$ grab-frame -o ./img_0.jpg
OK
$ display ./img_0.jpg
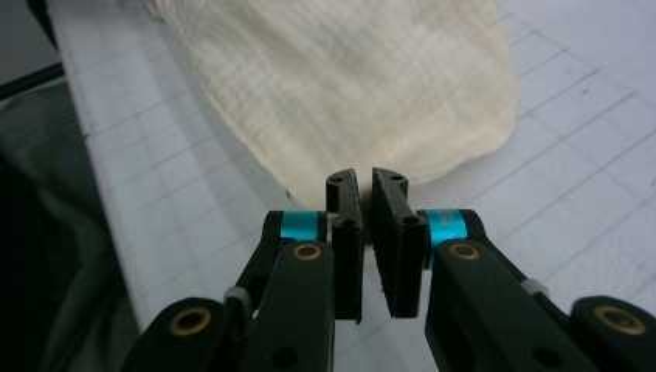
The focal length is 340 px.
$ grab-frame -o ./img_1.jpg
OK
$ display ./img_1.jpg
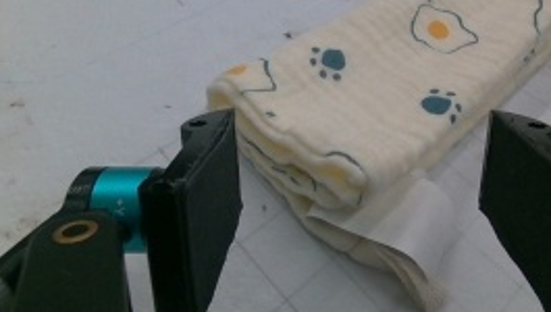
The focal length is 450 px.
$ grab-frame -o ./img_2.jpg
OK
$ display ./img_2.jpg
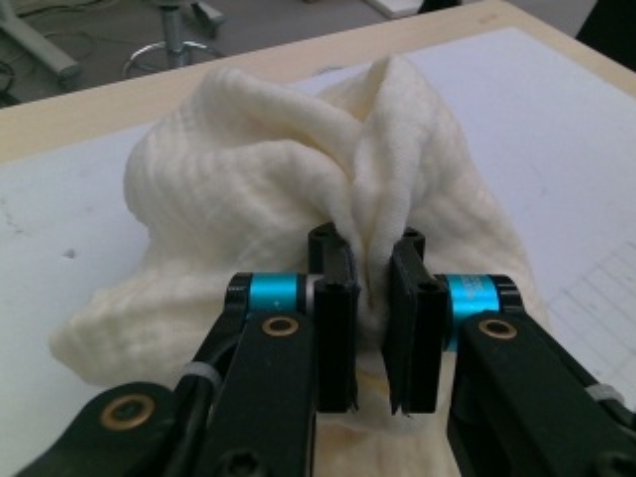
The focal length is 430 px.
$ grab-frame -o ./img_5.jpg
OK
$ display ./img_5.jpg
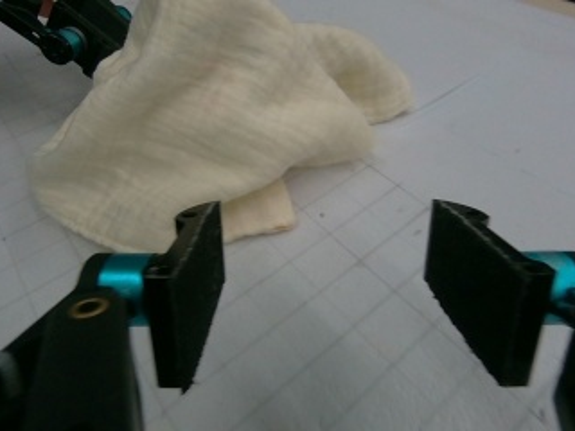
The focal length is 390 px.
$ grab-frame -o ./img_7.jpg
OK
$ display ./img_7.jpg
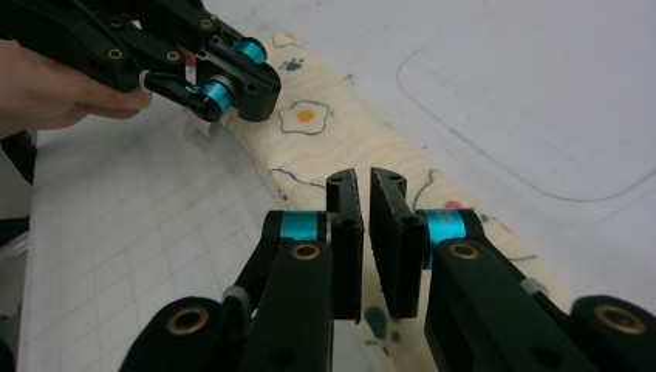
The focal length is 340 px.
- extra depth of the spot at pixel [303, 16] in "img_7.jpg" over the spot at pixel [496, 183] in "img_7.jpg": 140 mm
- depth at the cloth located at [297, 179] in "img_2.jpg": 108 mm
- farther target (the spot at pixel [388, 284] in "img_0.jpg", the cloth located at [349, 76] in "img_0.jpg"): the cloth located at [349, 76] in "img_0.jpg"
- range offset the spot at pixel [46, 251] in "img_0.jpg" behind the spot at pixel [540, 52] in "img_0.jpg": 51 mm
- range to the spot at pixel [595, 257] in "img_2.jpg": 291 mm
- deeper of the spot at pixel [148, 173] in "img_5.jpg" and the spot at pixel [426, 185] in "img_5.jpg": the spot at pixel [426, 185] in "img_5.jpg"
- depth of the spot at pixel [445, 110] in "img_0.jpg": 158 mm
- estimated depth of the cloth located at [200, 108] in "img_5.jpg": 159 mm
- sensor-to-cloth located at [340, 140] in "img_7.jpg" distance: 178 mm
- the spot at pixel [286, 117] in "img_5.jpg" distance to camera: 171 mm
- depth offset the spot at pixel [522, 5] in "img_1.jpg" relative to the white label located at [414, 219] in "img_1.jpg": 52 mm
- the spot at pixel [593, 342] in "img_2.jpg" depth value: 248 mm
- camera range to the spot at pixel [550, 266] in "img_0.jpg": 125 mm
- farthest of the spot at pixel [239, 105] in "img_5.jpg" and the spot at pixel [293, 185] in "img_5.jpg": the spot at pixel [293, 185] in "img_5.jpg"
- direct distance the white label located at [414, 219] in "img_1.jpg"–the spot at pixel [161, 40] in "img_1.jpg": 135 mm
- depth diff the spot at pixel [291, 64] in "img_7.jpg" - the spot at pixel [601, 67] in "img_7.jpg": 47 mm
